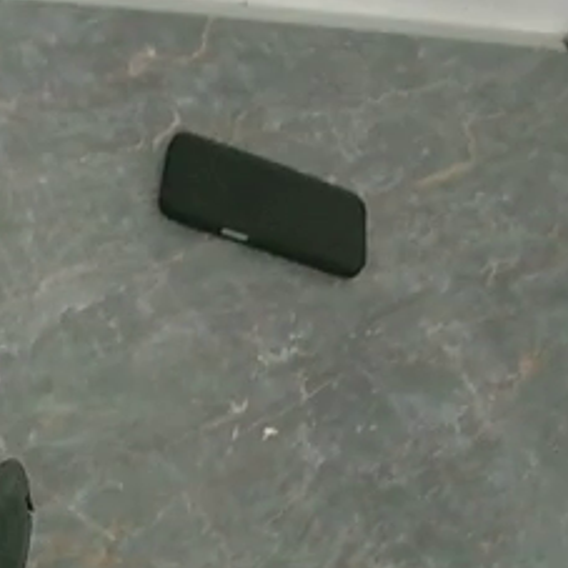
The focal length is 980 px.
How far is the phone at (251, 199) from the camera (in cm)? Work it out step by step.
Physical size ~ 14.9 cm
Edge pixels: (164, 171), (363, 237)
Size in the image = sqrt((363 - 164)**2 + (237 - 171)**2) = 210 px
Distance = focal length * physical size / size in the image = 980 * 14.9 / 210 = 69.5 cm
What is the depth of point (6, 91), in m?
0.639
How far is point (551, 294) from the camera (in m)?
0.791
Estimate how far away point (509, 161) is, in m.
0.853
